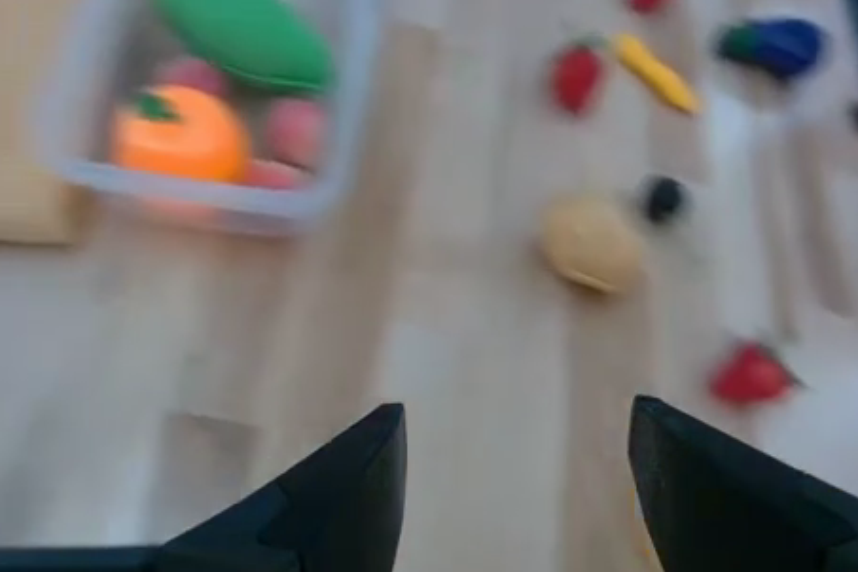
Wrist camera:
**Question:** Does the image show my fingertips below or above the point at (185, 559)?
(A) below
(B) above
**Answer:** B

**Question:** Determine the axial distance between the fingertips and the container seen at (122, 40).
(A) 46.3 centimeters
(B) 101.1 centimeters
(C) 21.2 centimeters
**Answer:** C

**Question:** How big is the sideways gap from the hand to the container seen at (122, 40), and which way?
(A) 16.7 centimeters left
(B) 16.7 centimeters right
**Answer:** A

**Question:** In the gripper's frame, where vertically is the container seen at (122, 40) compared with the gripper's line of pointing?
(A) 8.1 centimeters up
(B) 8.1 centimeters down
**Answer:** A

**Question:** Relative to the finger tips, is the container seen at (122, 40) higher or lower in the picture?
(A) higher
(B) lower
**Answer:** A

